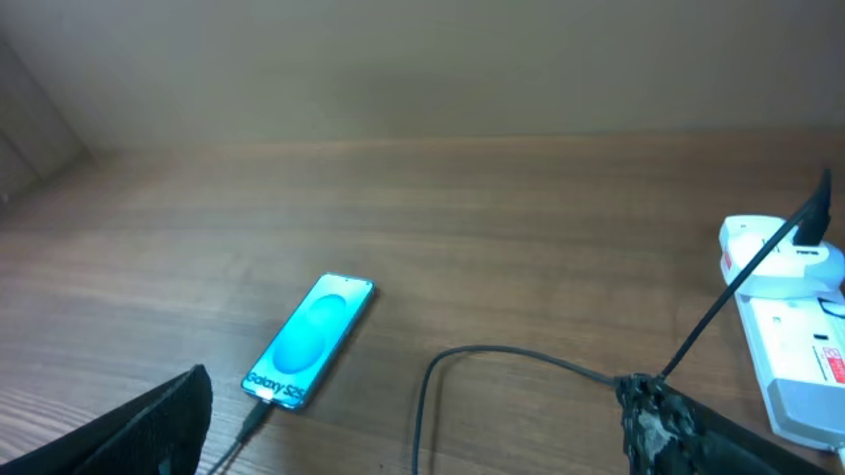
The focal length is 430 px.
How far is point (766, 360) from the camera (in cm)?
29.7
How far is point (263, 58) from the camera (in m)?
0.681
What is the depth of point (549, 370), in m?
0.341
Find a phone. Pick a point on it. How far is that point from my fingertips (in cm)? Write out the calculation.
Where the fingertips would meet: pixel (417, 393), depth ≈ 9.5 cm
Phone: pixel (285, 374), depth ≈ 37.7 cm
Ahead = object depth − fingertip depth = 37.7 − 9.5 = 28.2 cm
Right of the fingertips ≈ -11.7 cm
Down from the fingertips ≈ 8.7 cm
Distance = √(ahead² + right² + down²) = √(28.2² + (-11.7)² + 8.7²) = 31.7 cm
